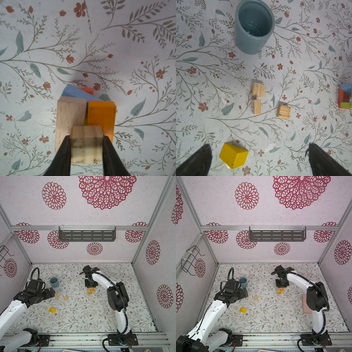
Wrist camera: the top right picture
sideways and up-down TCP shift to the yellow block seen at [233, 155] (inches; positive means right and down): (-2.1, 4.4)
sideways offset of the grey-blue mug seen at [254, 26] from fingertips (inches; use signs: + is right): -0.5
approach-axis distance from fingertips to the yellow block seen at [233, 155] (inches): 2.8
forward gap from fingertips along the gripper's axis to the grey-blue mug seen at [254, 26] (inches): 9.0
Wrist-cam up/down from the gripper axis toward the grey-blue mug seen at [254, 26]: up
